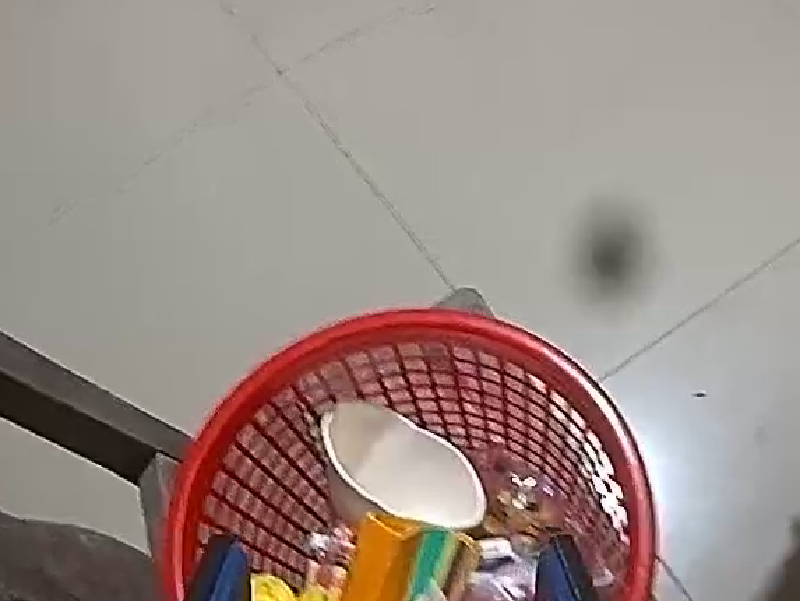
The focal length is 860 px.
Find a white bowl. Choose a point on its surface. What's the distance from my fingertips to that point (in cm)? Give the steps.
Where the fingertips would meet: at (405, 581), depth ~ 12.9 cm
White bowl: at (388, 466), depth ~ 41.2 cm
Ahead = object depth - fingertip depth = 41.2 - 12.9 = 28.3 cm
Right of the fingertips ~ -0.5 cm
Down from the fingertips ~ 2.2 cm
Total distance = sqrt(ahead**2 + right**2 + down**2) = sqrt(28.3**2 + (-0.5)**2 + 2.2**2) = 28.4 cm
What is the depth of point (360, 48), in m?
1.092
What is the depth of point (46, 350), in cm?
95.8
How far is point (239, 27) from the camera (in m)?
1.163
